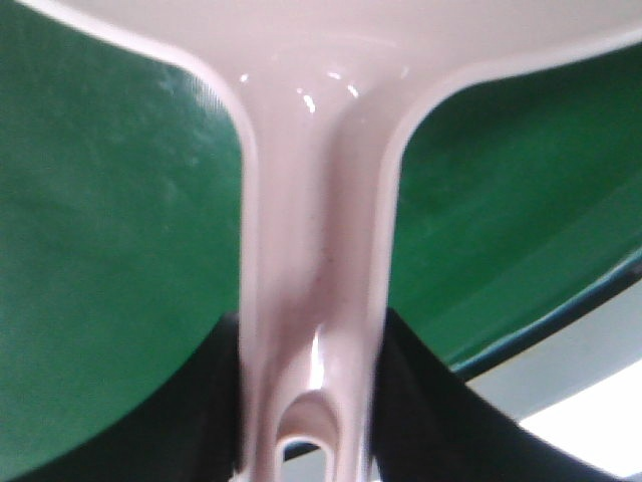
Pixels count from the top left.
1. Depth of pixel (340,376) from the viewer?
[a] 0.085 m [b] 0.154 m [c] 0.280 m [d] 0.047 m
[a]
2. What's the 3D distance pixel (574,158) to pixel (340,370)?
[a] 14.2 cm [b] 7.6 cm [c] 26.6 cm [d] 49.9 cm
[a]
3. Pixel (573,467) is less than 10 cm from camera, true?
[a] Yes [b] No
[a]
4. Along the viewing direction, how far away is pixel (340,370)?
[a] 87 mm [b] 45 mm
[a]
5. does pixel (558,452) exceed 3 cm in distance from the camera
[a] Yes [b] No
[a]
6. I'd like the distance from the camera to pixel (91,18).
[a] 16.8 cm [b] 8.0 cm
[a]
